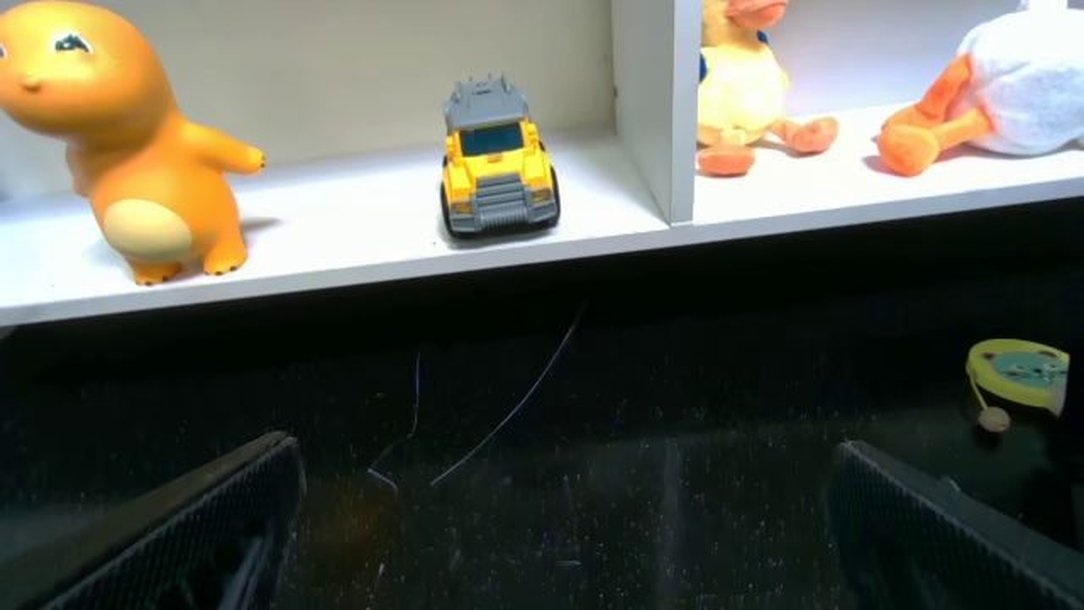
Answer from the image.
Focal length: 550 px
> What does the truck measure across? Use a full sentence.
Width-wise, the truck comes in at 5.4 centimeters.
> What is the depth value of the shelf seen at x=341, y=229? Use a full sentence.
The estimated depth of the shelf from the camera is 33.5 centimeters.
> Give me the depth of the truck. Use a full sentence.
Measured from the camera, the truck is 27.9 centimeters away.
